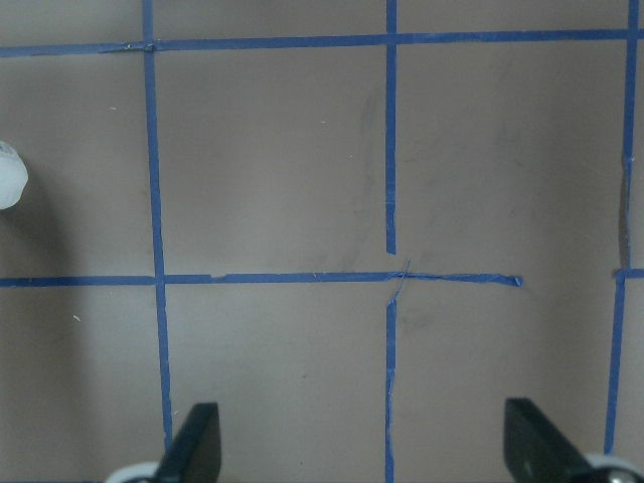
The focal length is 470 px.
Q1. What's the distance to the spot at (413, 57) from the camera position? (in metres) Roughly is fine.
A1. 0.46 m.

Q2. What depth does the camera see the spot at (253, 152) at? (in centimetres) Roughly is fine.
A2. 48 cm.

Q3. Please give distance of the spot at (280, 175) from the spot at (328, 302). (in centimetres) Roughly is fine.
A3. 14 cm.

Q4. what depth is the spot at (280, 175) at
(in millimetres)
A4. 479 mm.

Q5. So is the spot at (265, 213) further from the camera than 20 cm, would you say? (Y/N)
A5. Y.

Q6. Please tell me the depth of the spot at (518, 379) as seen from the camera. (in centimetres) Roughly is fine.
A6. 50 cm.

